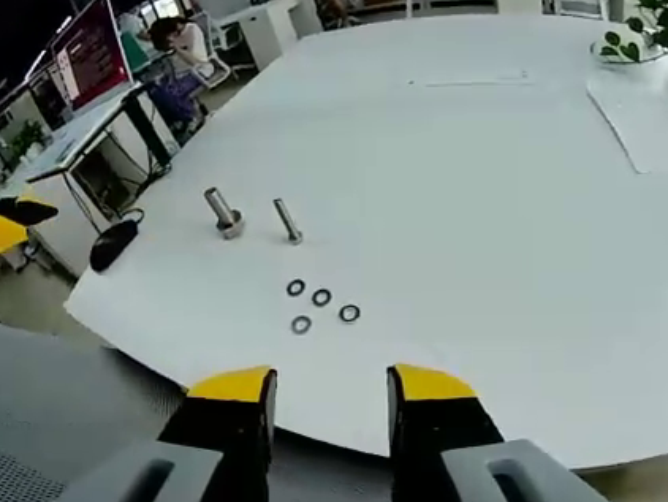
Depth of point (303,455) from the viewer?
a: 45 cm
b: 22 cm
b
What distance separates point (398,94) from the camera?
a: 18 cm
b: 31 cm
c: 54 cm
c
What's the z-distance of point (312,92) from the camera?
a: 65 cm
b: 96 cm
c: 143 cm
a
Point (103,7) to point (425,174), how far?
a: 80 cm
b: 44 cm
c: 25 cm
a
